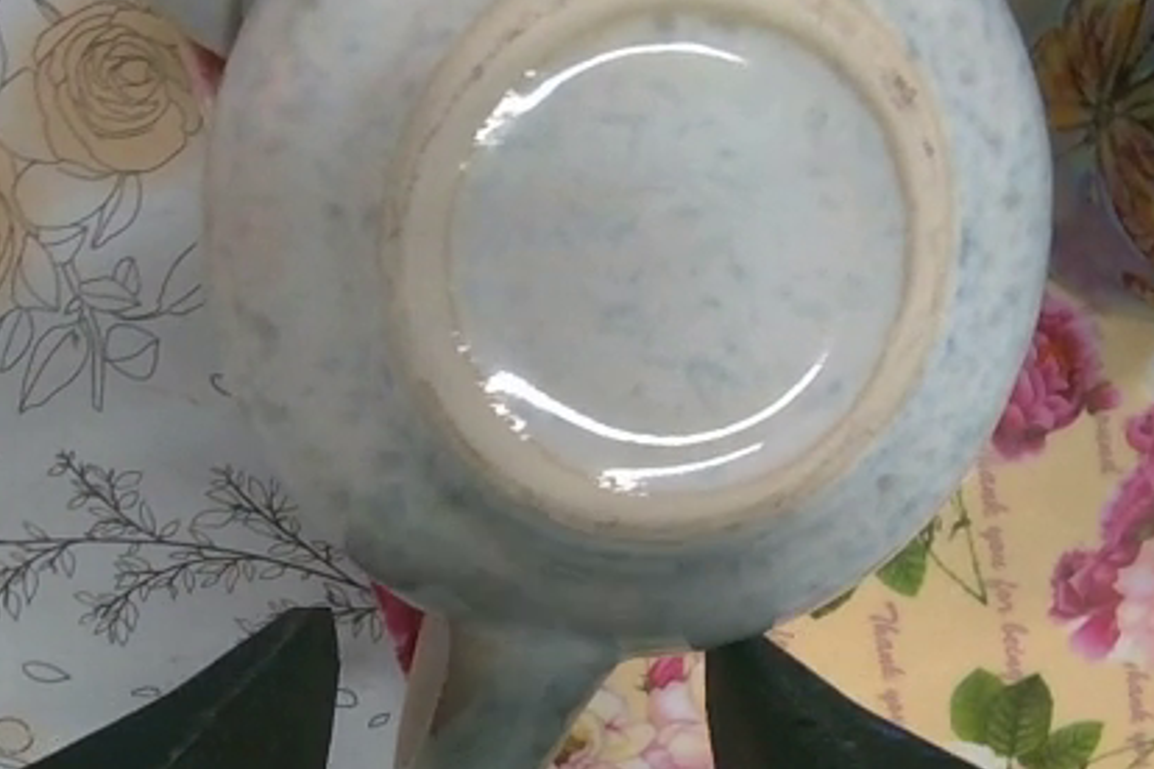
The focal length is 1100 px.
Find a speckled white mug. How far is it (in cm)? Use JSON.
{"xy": [625, 204], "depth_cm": 9.7}
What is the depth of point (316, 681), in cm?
13.9
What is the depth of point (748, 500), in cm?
10.4
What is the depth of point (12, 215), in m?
0.18
